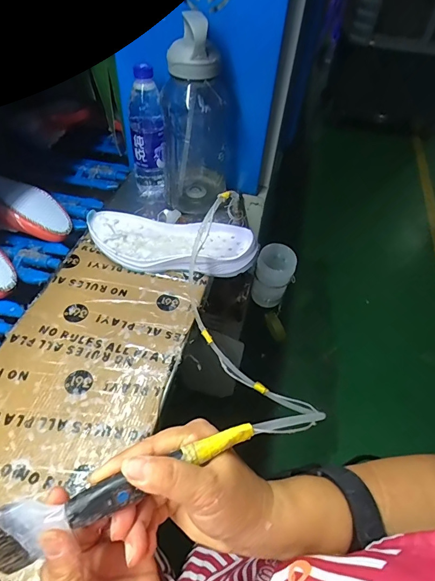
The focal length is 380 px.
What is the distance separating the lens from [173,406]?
133.9 cm

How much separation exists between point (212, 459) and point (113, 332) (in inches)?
12.90

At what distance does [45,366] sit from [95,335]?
7.4cm

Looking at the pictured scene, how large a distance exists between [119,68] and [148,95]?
0.288ft

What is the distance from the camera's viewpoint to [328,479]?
0.289 metres

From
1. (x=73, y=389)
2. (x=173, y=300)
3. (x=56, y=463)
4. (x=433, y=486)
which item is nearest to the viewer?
(x=433, y=486)

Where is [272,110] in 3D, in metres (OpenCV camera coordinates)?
(0.101, -0.326, 0.675)

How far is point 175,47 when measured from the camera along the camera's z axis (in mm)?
539

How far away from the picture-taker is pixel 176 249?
628mm

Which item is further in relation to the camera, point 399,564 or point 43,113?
point 43,113

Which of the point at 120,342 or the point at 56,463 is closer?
the point at 56,463

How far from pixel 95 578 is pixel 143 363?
281 mm

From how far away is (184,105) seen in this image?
594mm

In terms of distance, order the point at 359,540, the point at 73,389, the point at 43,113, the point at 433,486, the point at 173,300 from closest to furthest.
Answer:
the point at 359,540, the point at 433,486, the point at 73,389, the point at 173,300, the point at 43,113

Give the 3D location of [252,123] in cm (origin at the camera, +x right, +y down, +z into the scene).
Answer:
(6.3, -30.2, 67.3)

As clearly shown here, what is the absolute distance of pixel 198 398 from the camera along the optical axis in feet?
4.462

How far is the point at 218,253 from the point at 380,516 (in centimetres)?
42.3

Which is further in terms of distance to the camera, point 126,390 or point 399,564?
point 126,390

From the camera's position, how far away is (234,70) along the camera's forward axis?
62.3 cm

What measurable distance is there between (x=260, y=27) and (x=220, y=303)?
0.493 metres

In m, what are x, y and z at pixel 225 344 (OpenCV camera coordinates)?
(0.024, 0.158, 1.116)

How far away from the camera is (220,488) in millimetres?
233

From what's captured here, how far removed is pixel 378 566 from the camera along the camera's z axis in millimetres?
213
